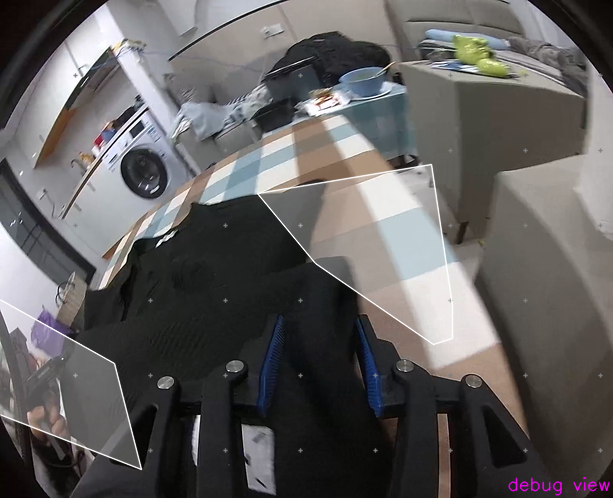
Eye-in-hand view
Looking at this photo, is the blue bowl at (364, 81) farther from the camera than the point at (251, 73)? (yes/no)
no
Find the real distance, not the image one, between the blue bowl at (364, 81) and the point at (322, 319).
It's about 91.4 cm.
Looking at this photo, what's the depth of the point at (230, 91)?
Close to 164.3 cm.
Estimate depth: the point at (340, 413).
I'd estimate 9.9 cm.
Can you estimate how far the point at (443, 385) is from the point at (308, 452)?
Roughly 7.5 cm in a straight line.
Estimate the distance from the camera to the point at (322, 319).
Its depth is about 13.2 cm.
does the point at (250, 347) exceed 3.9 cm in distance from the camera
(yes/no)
yes
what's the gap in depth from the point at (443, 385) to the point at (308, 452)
Roughly 2.1 cm farther from the camera.
